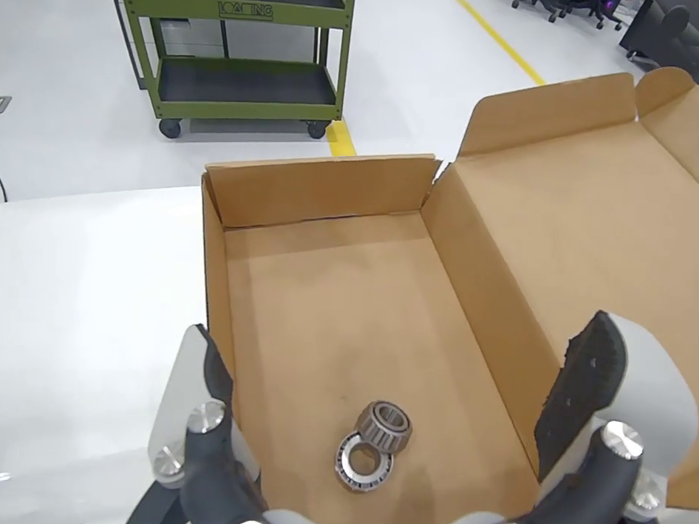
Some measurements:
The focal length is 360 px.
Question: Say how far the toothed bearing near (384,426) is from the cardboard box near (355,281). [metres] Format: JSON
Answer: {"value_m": 0.138}

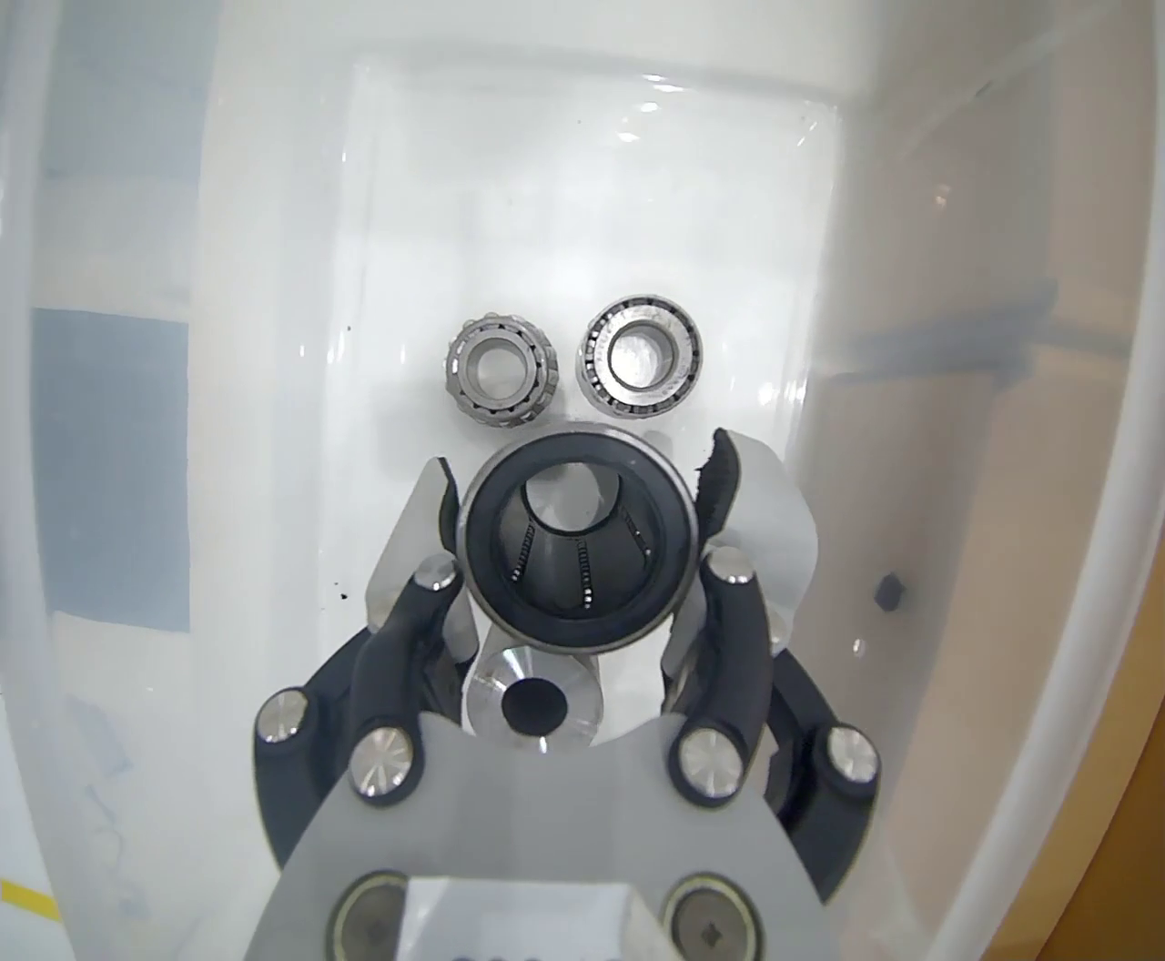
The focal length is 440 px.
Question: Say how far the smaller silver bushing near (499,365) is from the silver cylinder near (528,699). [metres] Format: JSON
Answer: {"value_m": 0.102}

